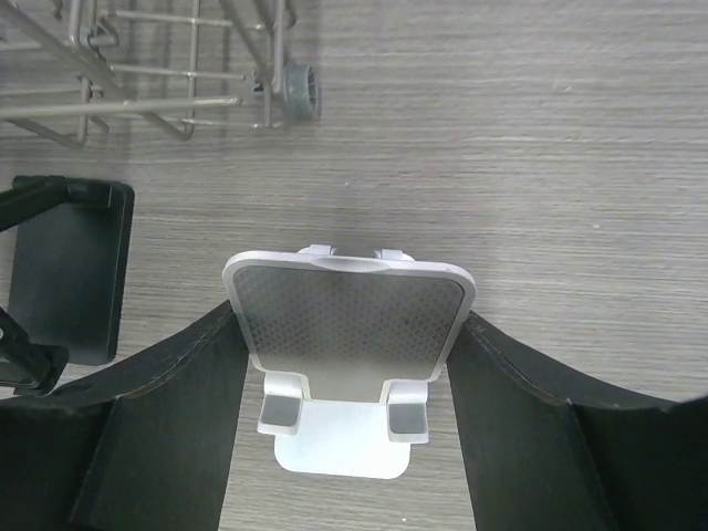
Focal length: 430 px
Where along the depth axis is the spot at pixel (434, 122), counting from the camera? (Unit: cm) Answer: Somewhere near 25.5 cm.
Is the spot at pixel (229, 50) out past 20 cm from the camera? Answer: yes
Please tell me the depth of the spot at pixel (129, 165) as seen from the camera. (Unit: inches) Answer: About 10.7 in.
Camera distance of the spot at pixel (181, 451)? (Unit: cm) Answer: About 9.3 cm from the camera.
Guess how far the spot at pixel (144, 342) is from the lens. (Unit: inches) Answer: It's roughly 10.4 in from the lens.
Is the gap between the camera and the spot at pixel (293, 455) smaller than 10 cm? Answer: no
